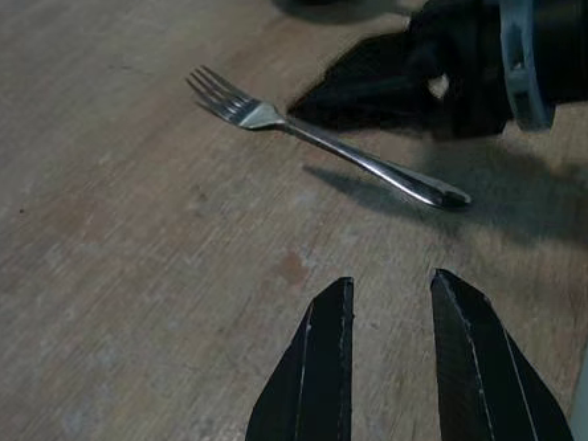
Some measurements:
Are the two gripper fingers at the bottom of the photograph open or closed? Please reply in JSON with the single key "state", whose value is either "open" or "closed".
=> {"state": "open"}
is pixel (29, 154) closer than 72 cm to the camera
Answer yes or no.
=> Yes
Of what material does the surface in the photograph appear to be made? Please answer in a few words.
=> Wood
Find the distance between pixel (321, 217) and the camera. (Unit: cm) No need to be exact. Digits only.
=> 27
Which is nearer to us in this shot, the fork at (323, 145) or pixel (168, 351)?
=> pixel (168, 351)
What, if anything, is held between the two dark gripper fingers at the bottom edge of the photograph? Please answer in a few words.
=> Nothing
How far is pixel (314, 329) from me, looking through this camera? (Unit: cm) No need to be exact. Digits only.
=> 8
